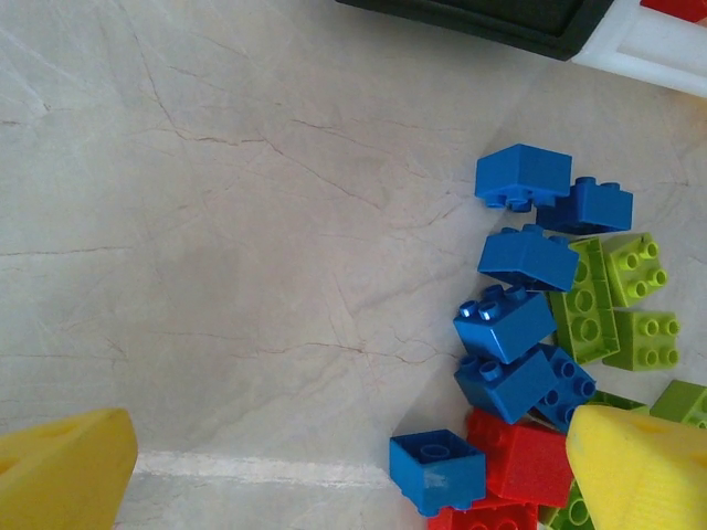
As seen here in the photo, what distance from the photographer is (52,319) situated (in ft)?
0.529

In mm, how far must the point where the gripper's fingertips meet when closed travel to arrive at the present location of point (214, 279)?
108

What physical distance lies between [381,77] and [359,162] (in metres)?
0.043

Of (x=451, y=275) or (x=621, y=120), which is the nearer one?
(x=451, y=275)

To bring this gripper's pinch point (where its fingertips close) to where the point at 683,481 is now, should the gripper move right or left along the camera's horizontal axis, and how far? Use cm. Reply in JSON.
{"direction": "right", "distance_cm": 4.8}

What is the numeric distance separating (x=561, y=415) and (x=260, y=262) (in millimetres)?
162

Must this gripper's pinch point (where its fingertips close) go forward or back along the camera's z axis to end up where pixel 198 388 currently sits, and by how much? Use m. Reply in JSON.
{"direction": "forward", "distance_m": 0.085}

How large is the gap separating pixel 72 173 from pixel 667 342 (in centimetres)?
30.0

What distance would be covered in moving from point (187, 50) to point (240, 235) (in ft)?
0.261

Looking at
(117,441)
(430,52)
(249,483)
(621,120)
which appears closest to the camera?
(117,441)

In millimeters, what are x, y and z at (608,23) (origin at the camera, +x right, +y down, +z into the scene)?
(119, -111, 196)

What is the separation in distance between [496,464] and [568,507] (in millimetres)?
56

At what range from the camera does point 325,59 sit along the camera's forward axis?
0.197 meters

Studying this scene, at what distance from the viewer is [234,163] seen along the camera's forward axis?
0.184m

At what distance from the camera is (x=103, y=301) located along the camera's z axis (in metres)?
0.167

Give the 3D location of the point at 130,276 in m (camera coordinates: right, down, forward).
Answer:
(-0.085, 0.004, 0.170)

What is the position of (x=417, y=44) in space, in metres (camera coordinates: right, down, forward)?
(0.034, -0.109, 0.212)

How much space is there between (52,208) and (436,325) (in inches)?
6.73

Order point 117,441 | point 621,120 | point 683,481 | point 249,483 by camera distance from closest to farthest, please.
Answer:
point 683,481 < point 117,441 < point 249,483 < point 621,120

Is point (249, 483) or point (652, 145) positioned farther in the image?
point (652, 145)

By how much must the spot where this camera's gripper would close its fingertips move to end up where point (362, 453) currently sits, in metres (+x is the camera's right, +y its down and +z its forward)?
(0.007, 0.051, 0.107)

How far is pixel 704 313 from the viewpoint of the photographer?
0.895ft

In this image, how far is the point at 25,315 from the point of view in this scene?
0.159m

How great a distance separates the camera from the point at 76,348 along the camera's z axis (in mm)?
164

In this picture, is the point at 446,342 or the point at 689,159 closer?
the point at 446,342

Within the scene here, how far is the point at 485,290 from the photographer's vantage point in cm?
21.8

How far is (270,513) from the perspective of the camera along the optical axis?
186 millimetres
